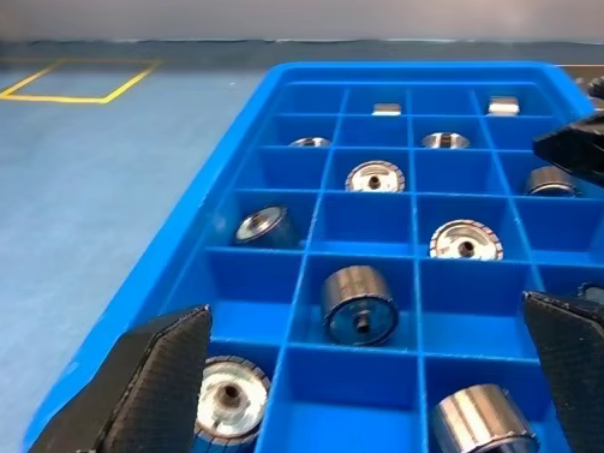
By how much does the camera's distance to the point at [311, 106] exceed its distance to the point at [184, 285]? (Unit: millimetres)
Approx. 216 millimeters.

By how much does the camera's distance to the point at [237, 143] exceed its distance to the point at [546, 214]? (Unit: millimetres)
Approx. 40 millimeters.

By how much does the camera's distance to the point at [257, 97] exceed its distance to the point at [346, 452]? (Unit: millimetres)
Approx. 174 millimeters.

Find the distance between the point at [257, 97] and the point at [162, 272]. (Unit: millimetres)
Approx. 200 millimeters.

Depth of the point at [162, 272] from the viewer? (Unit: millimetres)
Approx. 202 millimeters.

